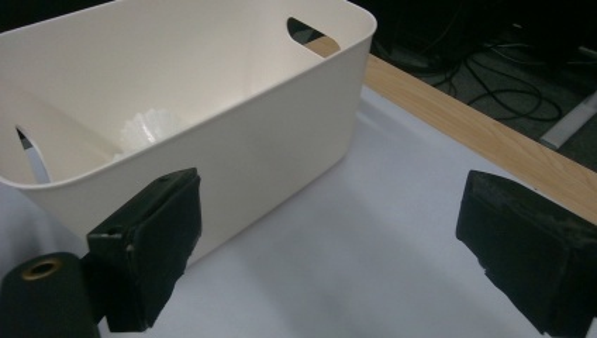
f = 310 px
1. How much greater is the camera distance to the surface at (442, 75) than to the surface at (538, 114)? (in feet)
0.7
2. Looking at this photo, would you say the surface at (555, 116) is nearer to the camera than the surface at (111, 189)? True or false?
False
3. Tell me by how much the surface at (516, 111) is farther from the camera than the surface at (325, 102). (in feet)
3.7
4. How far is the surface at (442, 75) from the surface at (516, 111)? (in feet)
1.2
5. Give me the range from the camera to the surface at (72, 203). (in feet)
0.5
